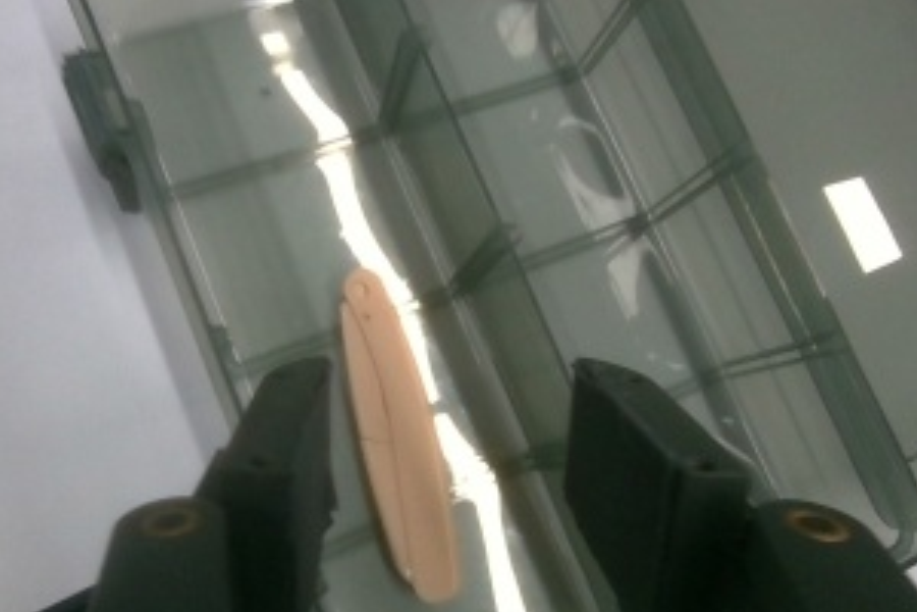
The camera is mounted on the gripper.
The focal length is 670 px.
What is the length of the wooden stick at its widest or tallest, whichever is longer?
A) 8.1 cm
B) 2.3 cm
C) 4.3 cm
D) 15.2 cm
A) 8.1 cm

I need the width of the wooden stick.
1.9 cm

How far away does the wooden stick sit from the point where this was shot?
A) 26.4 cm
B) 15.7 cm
B) 15.7 cm

